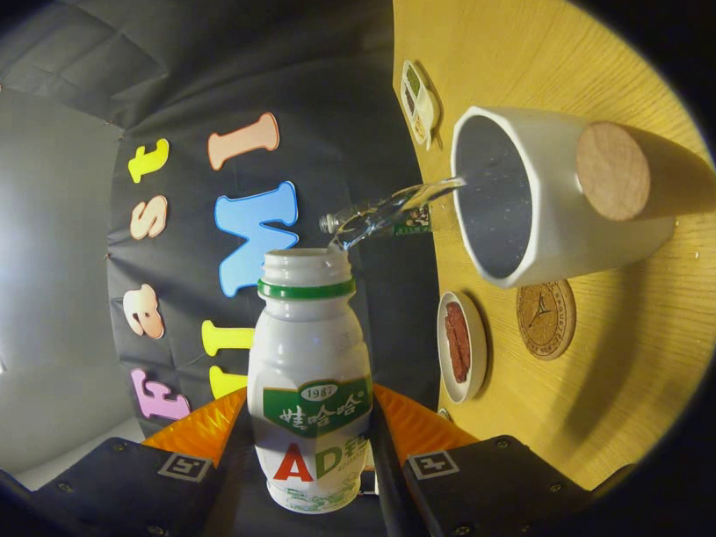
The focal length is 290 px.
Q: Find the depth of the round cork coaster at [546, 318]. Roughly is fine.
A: In this image, the depth of the round cork coaster at [546, 318] is roughly 20 centimetres.
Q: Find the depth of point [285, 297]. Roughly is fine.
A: In this image, the depth of point [285, 297] is roughly 10 centimetres.
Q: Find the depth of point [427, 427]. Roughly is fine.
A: In this image, the depth of point [427, 427] is roughly 9 centimetres.
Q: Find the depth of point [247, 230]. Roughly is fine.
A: In this image, the depth of point [247, 230] is roughly 75 centimetres.
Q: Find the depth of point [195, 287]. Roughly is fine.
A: In this image, the depth of point [195, 287] is roughly 76 centimetres.
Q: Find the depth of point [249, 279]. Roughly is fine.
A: In this image, the depth of point [249, 279] is roughly 74 centimetres.
